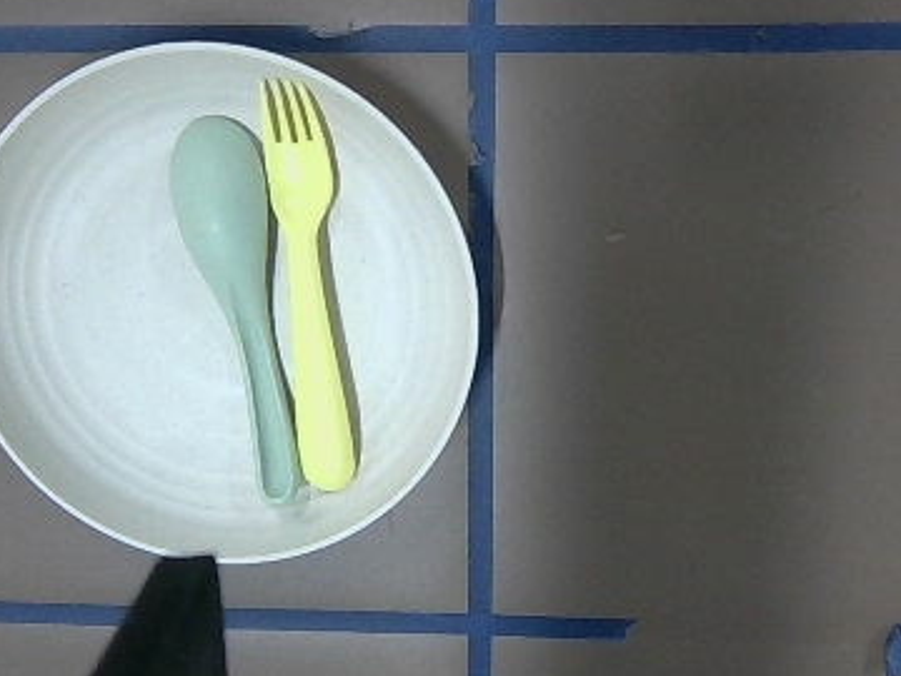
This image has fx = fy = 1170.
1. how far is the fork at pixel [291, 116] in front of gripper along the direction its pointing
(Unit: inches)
10.9 in
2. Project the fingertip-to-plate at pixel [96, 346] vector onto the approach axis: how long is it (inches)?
11.6 in
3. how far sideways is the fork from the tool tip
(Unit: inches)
left by 3.5 in
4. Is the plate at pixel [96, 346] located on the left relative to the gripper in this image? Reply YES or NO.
YES
